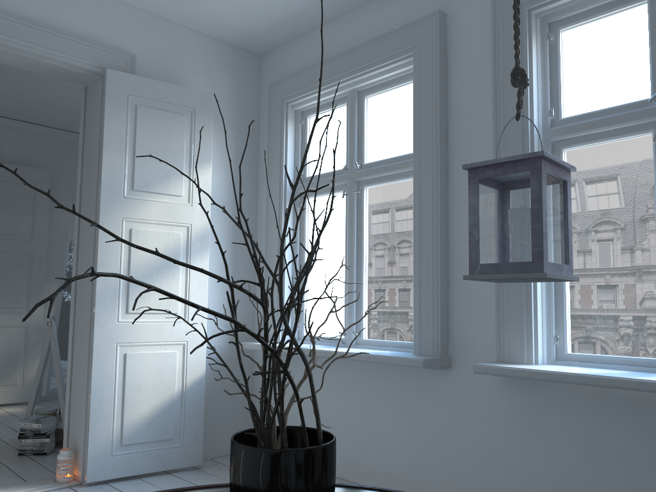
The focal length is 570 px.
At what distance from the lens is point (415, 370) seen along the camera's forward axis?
9.75 feet

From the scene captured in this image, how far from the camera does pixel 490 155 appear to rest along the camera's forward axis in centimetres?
274

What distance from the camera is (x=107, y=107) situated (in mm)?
3270

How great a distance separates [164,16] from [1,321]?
3.55m

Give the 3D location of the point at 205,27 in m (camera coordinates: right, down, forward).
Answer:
(-0.80, -1.51, 3.75)

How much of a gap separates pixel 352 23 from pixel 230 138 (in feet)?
3.69

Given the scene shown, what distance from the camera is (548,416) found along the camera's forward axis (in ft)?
8.04

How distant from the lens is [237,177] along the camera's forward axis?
3.96m

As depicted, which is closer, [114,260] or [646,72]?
[646,72]

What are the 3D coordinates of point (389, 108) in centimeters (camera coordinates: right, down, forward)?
(36, -87, 334)

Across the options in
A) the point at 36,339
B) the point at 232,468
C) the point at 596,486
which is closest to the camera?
the point at 232,468

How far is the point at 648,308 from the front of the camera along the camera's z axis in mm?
2272

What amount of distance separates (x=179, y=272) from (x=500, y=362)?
194 centimetres

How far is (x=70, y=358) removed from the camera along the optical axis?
133 inches

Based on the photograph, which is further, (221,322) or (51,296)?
(221,322)

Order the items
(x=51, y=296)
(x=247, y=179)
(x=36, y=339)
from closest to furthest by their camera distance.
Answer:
1. (x=51, y=296)
2. (x=247, y=179)
3. (x=36, y=339)

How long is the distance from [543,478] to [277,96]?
2.81 metres

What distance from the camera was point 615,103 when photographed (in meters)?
2.42

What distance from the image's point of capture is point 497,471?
260cm

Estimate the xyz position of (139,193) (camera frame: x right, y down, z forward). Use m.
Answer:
(-1.11, -0.37, 3.35)

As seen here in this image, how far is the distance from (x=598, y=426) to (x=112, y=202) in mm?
2705

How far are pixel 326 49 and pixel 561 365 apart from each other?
2.39m
